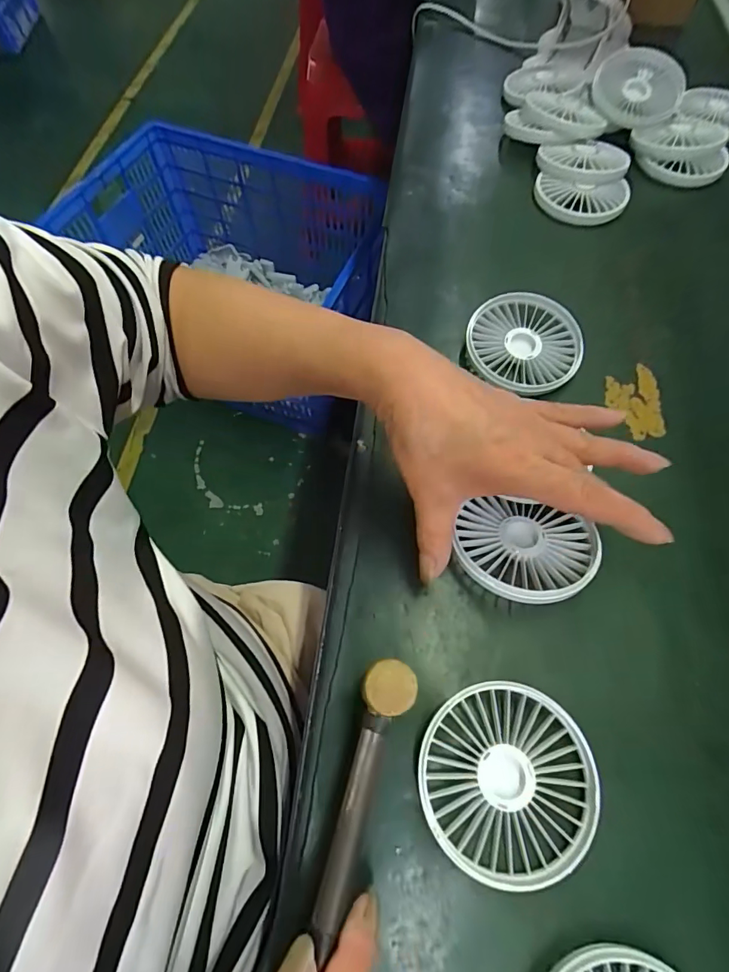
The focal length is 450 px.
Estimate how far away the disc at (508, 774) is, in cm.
23.3
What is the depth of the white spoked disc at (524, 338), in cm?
36.9
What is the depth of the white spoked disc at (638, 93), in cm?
49.8
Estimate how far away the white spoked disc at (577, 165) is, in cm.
46.3
